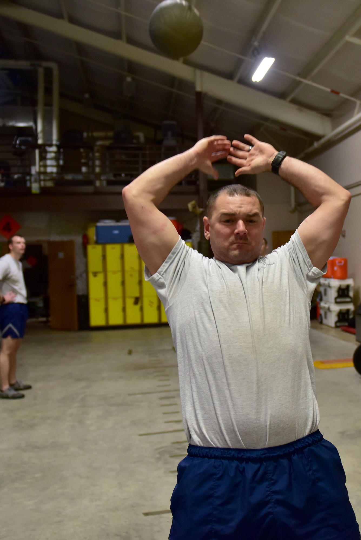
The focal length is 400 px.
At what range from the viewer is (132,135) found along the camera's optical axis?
9953mm

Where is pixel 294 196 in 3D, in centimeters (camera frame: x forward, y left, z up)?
(988, -279, 180)

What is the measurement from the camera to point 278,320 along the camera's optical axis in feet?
3.64

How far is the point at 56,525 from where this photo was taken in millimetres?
2086

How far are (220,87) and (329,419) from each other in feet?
21.0

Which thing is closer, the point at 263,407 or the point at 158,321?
the point at 263,407

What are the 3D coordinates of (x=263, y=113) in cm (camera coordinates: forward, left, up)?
(757, -157, 295)

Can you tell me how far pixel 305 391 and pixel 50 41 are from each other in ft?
32.4

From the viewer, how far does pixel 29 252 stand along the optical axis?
39.1 feet

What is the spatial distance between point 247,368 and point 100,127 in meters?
11.9

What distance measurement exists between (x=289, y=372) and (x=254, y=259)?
348mm

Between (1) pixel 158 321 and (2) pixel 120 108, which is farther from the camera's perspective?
(2) pixel 120 108

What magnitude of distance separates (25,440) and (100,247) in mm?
5788

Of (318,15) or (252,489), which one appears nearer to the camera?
(252,489)

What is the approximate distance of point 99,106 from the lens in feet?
37.9

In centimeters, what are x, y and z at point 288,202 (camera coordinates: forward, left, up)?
(995, -268, 166)

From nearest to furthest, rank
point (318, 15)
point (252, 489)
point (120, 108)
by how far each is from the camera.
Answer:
1. point (252, 489)
2. point (318, 15)
3. point (120, 108)

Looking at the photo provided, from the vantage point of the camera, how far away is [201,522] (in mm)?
1004

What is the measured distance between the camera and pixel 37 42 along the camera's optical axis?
8867mm

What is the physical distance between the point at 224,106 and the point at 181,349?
28.9ft

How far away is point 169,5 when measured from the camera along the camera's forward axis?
11.1 ft

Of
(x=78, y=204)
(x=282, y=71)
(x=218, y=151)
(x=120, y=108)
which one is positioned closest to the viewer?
(x=218, y=151)

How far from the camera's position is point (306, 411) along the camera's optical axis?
1.11 meters
